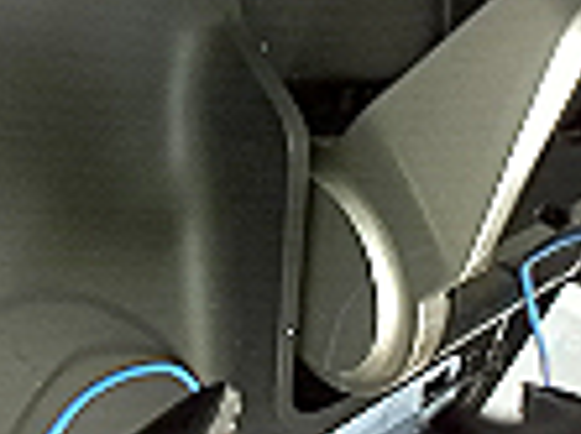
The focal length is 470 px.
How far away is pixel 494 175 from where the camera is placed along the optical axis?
0.17 metres

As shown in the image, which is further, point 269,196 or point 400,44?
point 400,44

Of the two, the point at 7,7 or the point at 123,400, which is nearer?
the point at 7,7

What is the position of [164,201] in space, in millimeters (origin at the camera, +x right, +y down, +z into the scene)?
(-54, -7, 204)

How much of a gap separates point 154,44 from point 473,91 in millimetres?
123

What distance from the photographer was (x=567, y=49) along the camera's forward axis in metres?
0.16

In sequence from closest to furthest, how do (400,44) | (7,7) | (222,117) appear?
(7,7) → (222,117) → (400,44)

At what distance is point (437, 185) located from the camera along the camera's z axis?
178 millimetres

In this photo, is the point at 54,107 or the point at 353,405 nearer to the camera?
the point at 54,107

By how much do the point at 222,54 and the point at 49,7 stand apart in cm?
6.3

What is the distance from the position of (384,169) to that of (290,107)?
4.6 centimetres

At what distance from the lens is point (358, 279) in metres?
0.19

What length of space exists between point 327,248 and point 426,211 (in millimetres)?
47

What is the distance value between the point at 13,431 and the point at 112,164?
0.378ft

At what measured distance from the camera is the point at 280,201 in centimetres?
19.4

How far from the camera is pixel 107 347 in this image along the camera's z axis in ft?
0.67

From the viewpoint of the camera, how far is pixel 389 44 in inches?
11.92

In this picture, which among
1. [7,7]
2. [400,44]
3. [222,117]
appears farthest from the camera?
[400,44]

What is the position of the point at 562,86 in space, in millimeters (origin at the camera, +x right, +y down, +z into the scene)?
(93, -45, 160)

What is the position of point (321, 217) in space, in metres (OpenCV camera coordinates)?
(0.014, 0.000, 0.203)

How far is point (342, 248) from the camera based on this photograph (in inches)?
7.78

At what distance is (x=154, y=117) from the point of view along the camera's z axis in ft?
0.63

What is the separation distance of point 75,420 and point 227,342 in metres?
0.07
